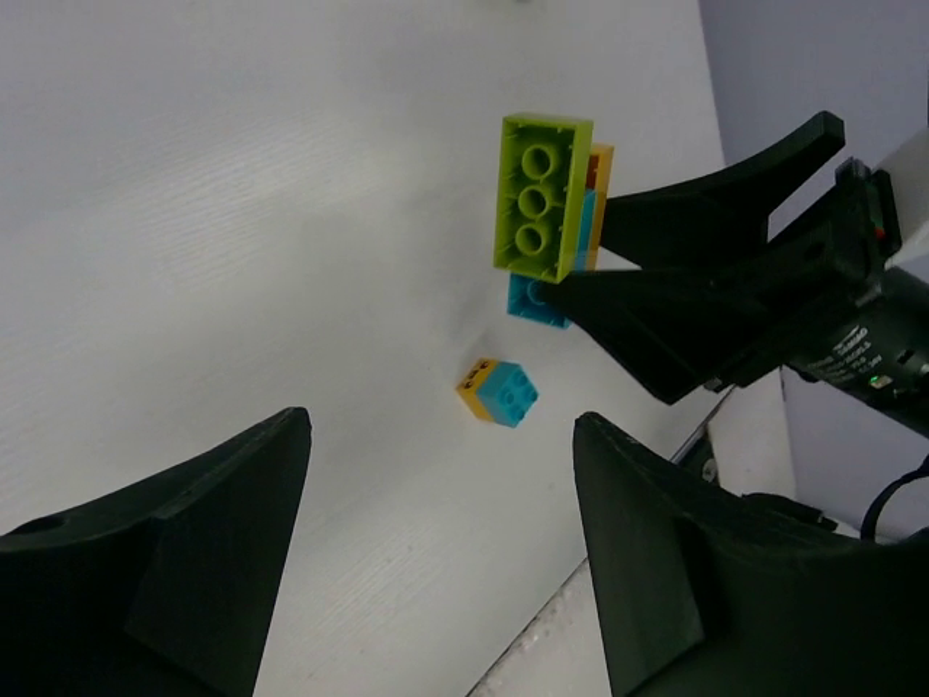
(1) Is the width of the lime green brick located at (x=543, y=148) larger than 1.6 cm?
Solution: Yep.
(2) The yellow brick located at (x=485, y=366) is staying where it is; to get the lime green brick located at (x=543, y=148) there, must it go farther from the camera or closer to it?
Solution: Farther.
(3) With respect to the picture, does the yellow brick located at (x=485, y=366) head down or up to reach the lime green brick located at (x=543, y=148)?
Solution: Up.
